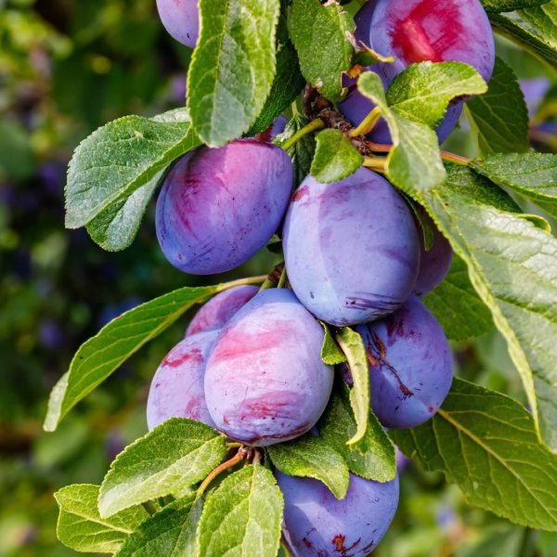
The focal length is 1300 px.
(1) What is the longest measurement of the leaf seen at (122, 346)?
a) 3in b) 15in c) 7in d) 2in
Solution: a
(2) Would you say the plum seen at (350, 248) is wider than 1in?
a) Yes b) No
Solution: a
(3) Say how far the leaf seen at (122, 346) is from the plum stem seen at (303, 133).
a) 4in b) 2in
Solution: a
